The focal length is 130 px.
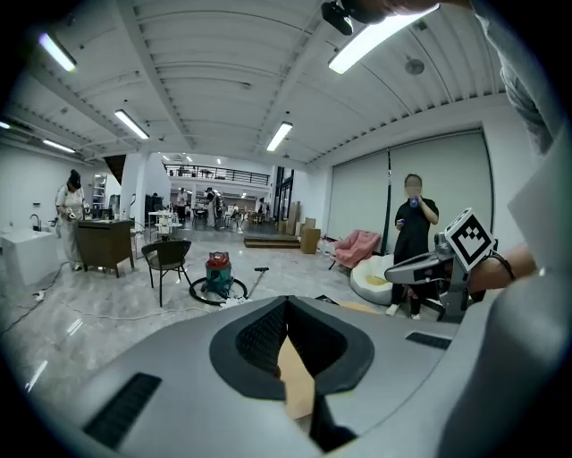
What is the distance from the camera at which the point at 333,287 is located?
6.304 ft

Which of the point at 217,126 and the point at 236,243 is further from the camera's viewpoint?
the point at 236,243

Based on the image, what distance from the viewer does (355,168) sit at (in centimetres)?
292.8

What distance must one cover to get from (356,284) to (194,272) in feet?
8.105

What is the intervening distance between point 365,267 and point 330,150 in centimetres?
310.4

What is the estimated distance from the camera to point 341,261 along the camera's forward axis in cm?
233.0

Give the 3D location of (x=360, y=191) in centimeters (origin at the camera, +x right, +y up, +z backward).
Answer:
(175.2, 90.4, -281.2)

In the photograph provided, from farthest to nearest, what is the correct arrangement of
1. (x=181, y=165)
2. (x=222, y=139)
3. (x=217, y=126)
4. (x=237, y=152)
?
(x=181, y=165) > (x=237, y=152) > (x=222, y=139) > (x=217, y=126)

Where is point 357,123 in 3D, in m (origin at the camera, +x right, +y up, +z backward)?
(1.392, 2.062, -2.007)

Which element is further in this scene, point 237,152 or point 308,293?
point 237,152

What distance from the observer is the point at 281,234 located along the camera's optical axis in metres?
4.959

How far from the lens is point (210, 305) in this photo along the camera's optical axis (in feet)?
3.994

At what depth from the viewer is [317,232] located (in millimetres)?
3672

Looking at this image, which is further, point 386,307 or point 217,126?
point 217,126

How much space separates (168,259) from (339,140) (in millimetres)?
3836

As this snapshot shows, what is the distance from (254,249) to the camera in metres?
3.581

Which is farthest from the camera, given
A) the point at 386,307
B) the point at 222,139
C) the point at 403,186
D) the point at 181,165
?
the point at 181,165

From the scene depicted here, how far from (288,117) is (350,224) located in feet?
8.886

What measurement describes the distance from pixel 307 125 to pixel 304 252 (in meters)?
3.108

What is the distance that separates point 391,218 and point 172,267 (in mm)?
3394

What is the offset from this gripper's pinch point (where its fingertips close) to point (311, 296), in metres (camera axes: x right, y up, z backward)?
(0.343, -0.804, -1.536)

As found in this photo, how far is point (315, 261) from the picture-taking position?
10.084 feet

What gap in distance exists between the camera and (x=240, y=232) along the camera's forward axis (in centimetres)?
445.7

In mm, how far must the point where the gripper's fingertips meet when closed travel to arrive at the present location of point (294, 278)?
2164

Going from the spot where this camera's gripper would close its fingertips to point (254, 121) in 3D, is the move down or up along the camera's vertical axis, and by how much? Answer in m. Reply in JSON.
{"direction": "up", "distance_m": 2.327}

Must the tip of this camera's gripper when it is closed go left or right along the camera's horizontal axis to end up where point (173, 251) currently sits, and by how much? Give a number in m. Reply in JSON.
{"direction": "left", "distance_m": 1.107}

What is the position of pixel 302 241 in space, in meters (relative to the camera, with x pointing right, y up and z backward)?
(0.519, -0.320, -3.874)
